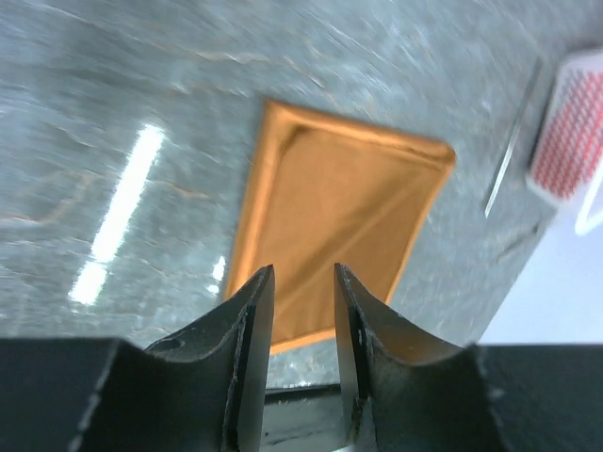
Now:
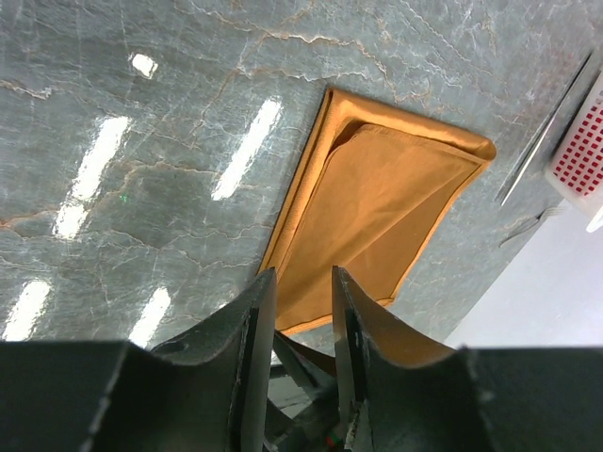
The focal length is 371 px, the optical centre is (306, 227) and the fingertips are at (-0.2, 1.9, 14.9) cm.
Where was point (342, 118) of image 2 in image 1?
[286, 128]
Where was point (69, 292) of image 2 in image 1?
[34, 299]
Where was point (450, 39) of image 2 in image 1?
[382, 53]
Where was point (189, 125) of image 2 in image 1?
[134, 138]
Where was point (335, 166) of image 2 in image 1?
[288, 173]
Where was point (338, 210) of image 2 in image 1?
[301, 217]
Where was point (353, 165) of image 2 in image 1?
[307, 171]
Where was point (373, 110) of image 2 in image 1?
[317, 120]
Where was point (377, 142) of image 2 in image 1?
[328, 150]
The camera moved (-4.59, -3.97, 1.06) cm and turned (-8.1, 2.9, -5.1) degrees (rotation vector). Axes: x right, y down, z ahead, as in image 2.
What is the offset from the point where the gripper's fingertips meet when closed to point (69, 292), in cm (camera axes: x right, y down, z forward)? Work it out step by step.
Match in image 1: (34, 299)
Lens distortion: small
Without the rotation = (34, 299) rotated by (8.1, -2.9, 5.1) degrees = (5, 222)
Shift in y = 222 - 292 = -70 px
Pixels from centre = 222 - 227 = -5 px
Depth = (focal length * move down - pixels from centre * move ahead) / shift = (371 * (-3.97) - (-5) * 1.06) / (-70) = (-1472.87 - (-5.3)) / (-70) = -1467.57 / (-70) = 21.0 cm
Right of the camera ≈ -13.7 cm
Down from the camera ≈ 3.7 cm
From the fingertips = (right, down, depth) - fingertips = (-13.7, 3.7, 21.0) - (-0.2, 1.9, 14.9) = (-13.5, 1.8, 6.1) cm
Would closing now pinch that exact spot? no
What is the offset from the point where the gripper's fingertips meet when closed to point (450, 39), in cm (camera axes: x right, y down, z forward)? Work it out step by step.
Match in image 1: (382, 53)
Lens distortion: small
Without the rotation = (382, 53) rotated by (8.1, -2.9, 5.1) degrees = (386, -6)
Shift in x = 386 - 450 = -64 px
Pixels from centre = 386 - 306 = 80 px
Depth = (focal length * move right - pixels from centre * move ahead) / shift = (371 * (-4.59) - 80 * 1.06) / (-64) = (-1702.89 - 84.8) / (-64) = -1787.69 / (-64) = 27.9 cm
Right of the camera ≈ 10.9 cm
Down from the camera ≈ -14.5 cm
From the fingertips = (right, down, depth) - fingertips = (10.9, -14.5, 27.9) - (-0.2, 1.9, 14.9) = (11.1, -16.4, 13.0) cm
Would closing now pinch that exact spot? no
